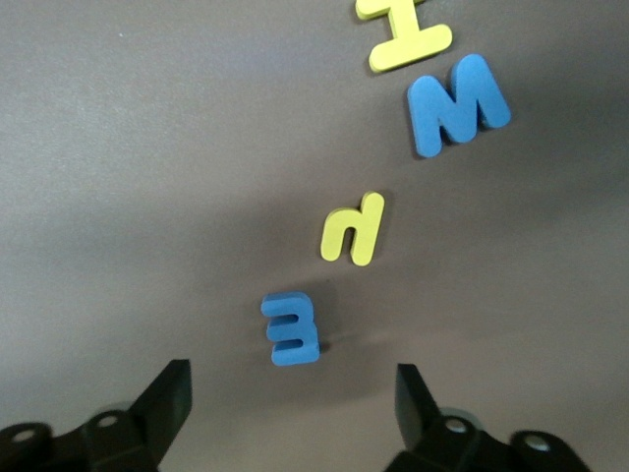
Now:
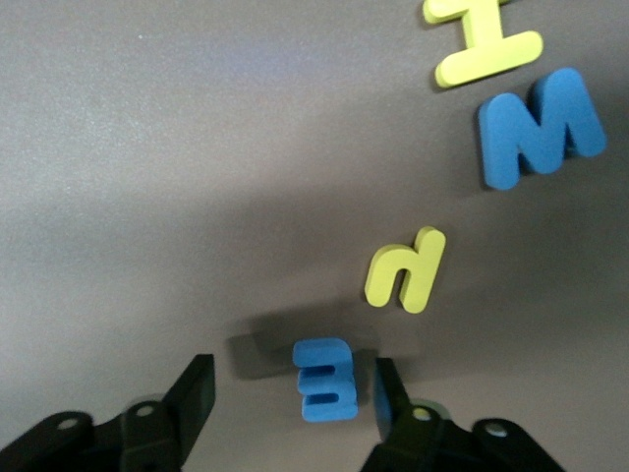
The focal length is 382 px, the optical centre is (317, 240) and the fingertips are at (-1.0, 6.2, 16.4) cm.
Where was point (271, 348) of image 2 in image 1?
[243, 302]
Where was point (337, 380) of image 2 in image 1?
[301, 327]
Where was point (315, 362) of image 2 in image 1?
[281, 312]
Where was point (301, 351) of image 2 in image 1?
[269, 303]
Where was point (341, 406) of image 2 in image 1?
[305, 350]
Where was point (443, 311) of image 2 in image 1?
[388, 263]
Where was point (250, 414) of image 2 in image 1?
[228, 363]
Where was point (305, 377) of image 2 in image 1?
[274, 325]
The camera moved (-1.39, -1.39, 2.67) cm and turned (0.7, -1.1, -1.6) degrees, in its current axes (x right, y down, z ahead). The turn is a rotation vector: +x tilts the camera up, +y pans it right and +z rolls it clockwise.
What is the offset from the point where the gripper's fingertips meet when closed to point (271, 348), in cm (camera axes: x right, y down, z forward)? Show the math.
In image 1: (243, 302)
Lens distortion: small
With the camera's turn undone = (243, 302) rotated by (-0.7, 1.1, 1.6) degrees = (249, 305)
Parallax in y = 305 − 348 = -43 px
Pixels from centre = 305 − 240 = 65 px
Depth = (focal length × move down − pixels from centre × move ahead) ÷ parallax = (382 × (-1.39) − 65 × 2.67) ÷ (-43) = (-530.98 − 173.55) ÷ (-43) = -704.53 ÷ (-43) = 16.4 cm
Right of the camera = (x − centre x) × depth ÷ focal length = (271 − 317) × 16.4 ÷ 382 = -2.0 cm
Down from the camera = (y − centre y) × depth ÷ focal length = (348 − 240) × 16.4 ÷ 382 = 4.6 cm
From the fingertips = (right, down, depth) − fingertips = (-2.0, 4.6, 16.4) − (-1.0, 6.2, 16.4) = (-1.0, -1.6, 0.0) cm
Between the fingers? maybe
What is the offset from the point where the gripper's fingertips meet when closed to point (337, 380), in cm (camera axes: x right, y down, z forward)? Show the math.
In image 1: (301, 327)
Lens distortion: small
With the camera's turn undone = (301, 327) rotated by (-0.7, 1.1, 1.6) degrees = (306, 331)
Parallax in y = 331 − 380 = -49 px
Pixels from centre = 331 − 240 = 91 px
Depth = (focal length × move down − pixels from centre × move ahead) ÷ parallax = (382 × (-1.39) − 91 × 2.67) ÷ (-49) = (-530.98 − 242.97) ÷ (-49) = -773.95 ÷ (-49) = 15.8 cm
Right of the camera = (x − centre x) × depth ÷ focal length = (337 − 317) × 15.8 ÷ 382 = 0.8 cm
Down from the camera = (y − centre y) × depth ÷ focal length = (380 − 240) × 15.8 ÷ 382 = 5.8 cm
From the fingertips = (right, down, depth) − fingertips = (0.8, 5.8, 15.8) − (-1.0, 6.2, 16.4) = (1.8, -0.4, -0.6) cm
Between the fingers? yes
